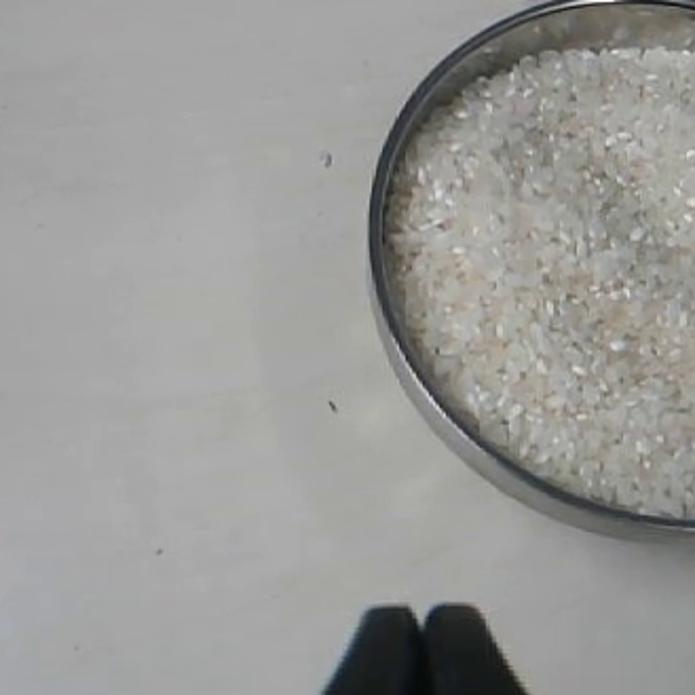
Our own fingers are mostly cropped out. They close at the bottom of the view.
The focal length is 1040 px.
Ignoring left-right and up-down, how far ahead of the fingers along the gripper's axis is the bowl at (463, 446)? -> 10.7 centimetres
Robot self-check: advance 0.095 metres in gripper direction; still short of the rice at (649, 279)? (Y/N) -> Y
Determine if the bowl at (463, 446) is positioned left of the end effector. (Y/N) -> N
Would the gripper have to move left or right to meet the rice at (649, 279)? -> right
